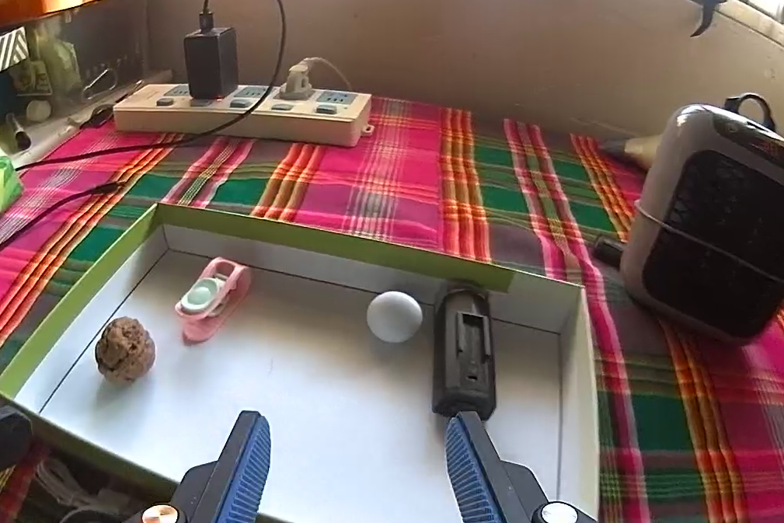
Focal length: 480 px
Query: Flicking between left and right images of a stereo camera here, which would appear to jump less: the white ball or the power strip?
(a) the white ball (b) the power strip
Result: (b) the power strip
Query: If the arm picks up the power strip and sets it down on the grey heater, is its sideways motion in the image rightward?
(a) no (b) yes
Result: (b) yes
Query: In the OpenGL convention, where the camera looks down the negative z axis, which object has the more negative z value, the power strip or the black battery pack?
(a) the black battery pack (b) the power strip
Result: (b) the power strip
Query: Printing this photo line by line beginning at the top, would the brown walnut start printing later than the grey heater?
(a) no (b) yes
Result: (b) yes
Query: If the picture were gradually cropped from its right side, which of the brown walnut or the black battery pack would survive longer?
(a) the black battery pack (b) the brown walnut
Result: (b) the brown walnut
Query: In pixel coordinates with the origin at the top-left and y increasing downward, which has the larger y value: the brown walnut or the grey heater?
(a) the grey heater (b) the brown walnut
Result: (b) the brown walnut
